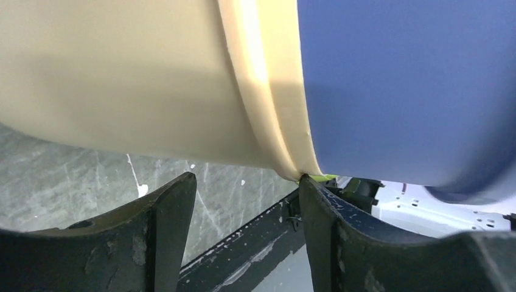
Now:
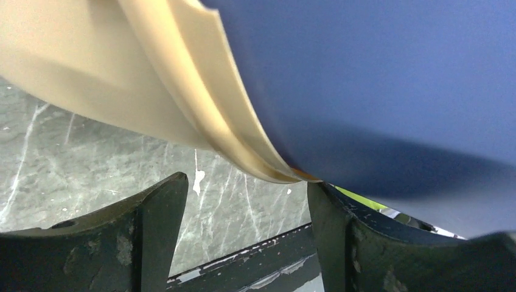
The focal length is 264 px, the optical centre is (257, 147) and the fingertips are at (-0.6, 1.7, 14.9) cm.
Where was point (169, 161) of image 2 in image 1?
[104, 183]
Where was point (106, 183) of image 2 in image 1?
[32, 225]
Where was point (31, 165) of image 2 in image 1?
out of view
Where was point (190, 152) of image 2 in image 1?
[126, 169]
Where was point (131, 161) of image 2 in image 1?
[57, 194]
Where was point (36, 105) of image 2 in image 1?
out of view
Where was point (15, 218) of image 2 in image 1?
out of view
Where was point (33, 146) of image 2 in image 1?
out of view
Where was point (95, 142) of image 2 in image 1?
[5, 184]
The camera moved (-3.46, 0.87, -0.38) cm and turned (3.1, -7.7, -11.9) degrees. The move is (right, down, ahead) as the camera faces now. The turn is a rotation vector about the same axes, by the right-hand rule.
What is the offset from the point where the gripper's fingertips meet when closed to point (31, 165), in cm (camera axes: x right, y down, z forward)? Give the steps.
Same point in image 1: out of view, so can't triangulate
Estimated depth ≈ 25.2 cm
Right of the camera ≈ -21.9 cm
Down from the camera ≈ 1.7 cm
From the fingertips = (right, down, depth) − fingertips = (-21.9, 1.7, 25.2) − (-0.6, 1.7, 14.9) = (-21.3, 0.0, 10.3) cm
Would closing now pinch that exact spot? no
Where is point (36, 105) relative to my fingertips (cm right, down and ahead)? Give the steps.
Same point in image 1: out of view, so can't triangulate
Estimated depth ≈ 25.1 cm
Right of the camera ≈ -21.3 cm
Down from the camera ≈ -4.1 cm
From the fingertips = (right, down, depth) − fingertips = (-21.3, -4.1, 25.1) − (-0.6, 1.7, 14.9) = (-20.7, -5.8, 10.2) cm
Would closing now pinch that exact spot? no
